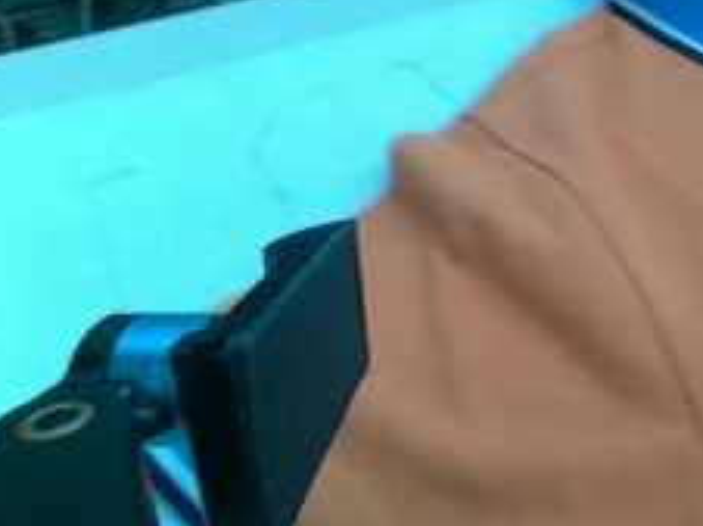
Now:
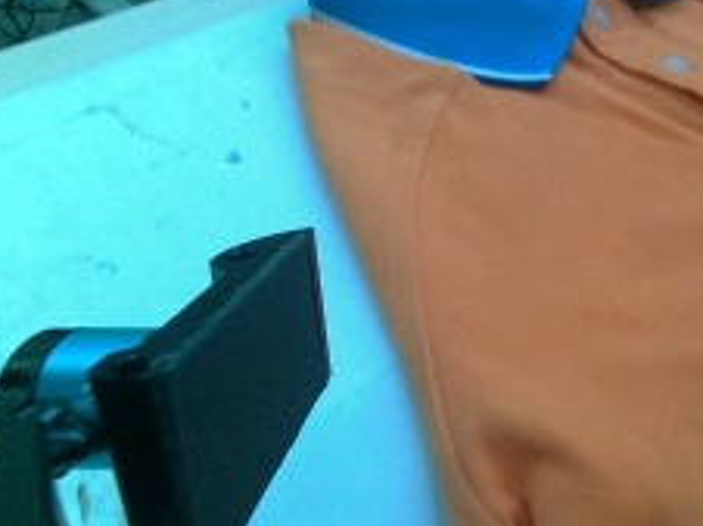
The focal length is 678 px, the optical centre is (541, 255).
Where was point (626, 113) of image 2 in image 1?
out of view
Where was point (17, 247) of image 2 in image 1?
[343, 192]
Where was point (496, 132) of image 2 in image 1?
out of view
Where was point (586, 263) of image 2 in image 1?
out of view
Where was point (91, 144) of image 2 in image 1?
[401, 99]
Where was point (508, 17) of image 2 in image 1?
out of view
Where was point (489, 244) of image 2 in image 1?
out of view
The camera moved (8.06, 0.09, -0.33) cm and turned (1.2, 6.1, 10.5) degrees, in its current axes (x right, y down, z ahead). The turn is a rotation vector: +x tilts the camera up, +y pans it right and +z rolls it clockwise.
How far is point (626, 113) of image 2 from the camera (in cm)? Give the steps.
Match in image 1: out of view, so can't triangulate
Depth: about 27.2 cm
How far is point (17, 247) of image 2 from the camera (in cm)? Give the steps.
Match in image 1: (343, 192)
Lens distortion: too large to triangulate
Depth: about 22.0 cm
